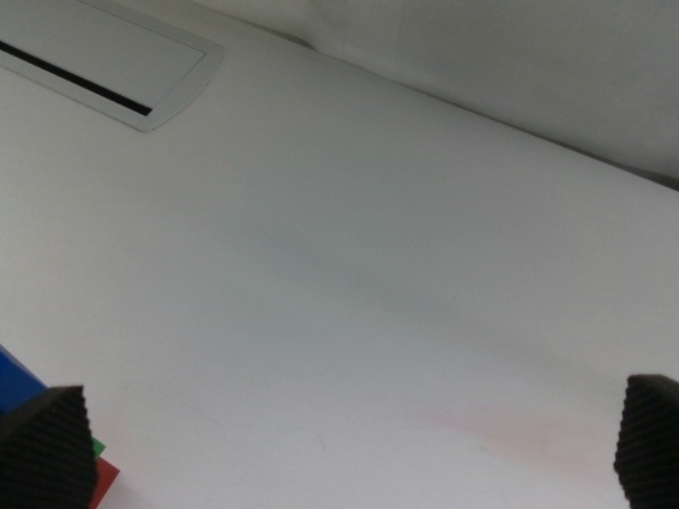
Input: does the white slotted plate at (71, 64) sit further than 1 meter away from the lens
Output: no
